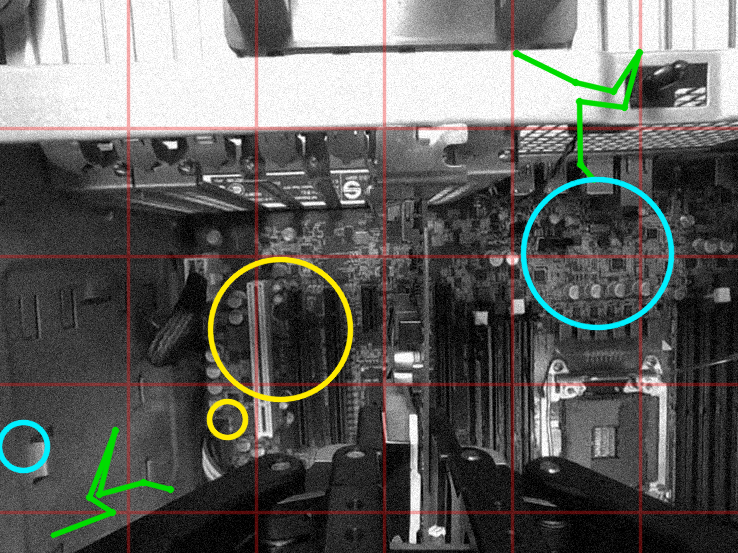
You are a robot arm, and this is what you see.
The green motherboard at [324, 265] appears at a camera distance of 256 millimeters.
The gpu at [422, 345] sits 144 millimeters from the camera.
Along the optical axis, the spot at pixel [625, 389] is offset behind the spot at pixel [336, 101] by 161 millimeters.
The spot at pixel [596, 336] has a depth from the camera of 255 millimeters.
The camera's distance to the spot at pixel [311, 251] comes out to 255 millimeters.
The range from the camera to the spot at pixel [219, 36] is 266 millimeters.
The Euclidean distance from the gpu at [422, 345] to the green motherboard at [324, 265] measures 122 millimeters.
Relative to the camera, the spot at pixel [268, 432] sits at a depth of 248 millimeters.
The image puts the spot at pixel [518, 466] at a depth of 262 millimeters.
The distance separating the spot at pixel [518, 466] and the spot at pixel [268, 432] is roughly 145 millimeters.
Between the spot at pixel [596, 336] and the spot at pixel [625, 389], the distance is 39 millimeters.
